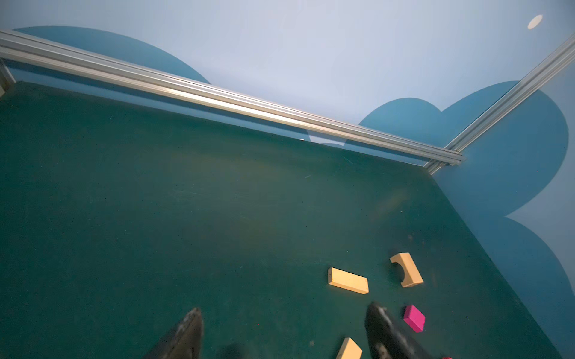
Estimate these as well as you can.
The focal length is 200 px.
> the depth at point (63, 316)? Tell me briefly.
Close to 21.9 cm.
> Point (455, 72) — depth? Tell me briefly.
That's 51.3 cm.
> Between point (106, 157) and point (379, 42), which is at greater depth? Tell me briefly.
That would be point (379, 42).
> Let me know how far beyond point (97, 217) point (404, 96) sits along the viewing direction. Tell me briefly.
It's 25.9 cm deeper.
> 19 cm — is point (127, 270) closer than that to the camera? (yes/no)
No
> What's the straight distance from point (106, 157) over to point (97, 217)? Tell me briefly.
10.8 cm or so.
